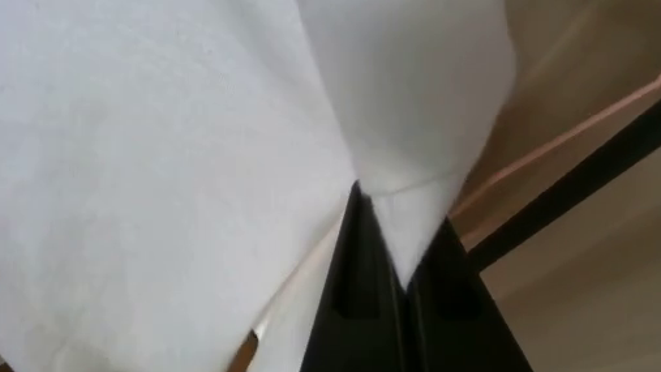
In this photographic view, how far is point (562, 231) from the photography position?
0.49 m

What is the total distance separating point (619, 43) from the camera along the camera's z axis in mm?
375

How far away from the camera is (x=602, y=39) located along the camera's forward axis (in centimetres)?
38.6

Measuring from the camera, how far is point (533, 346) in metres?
0.59

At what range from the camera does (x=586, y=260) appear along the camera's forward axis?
480 mm

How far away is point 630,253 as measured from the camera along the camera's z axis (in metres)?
0.43

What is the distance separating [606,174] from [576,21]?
0.21m

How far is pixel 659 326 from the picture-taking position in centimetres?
43.5

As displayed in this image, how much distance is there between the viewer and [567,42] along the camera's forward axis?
0.41m

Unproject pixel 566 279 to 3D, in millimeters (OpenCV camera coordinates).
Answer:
(301, 119, 510)

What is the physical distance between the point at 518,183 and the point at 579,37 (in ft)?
0.61

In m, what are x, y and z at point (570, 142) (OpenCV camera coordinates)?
(0.265, -0.048, 0.448)

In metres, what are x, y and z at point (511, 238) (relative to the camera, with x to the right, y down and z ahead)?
(0.151, 0.043, 0.339)

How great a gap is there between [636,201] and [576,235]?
3.22 inches

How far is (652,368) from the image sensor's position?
17.98 inches
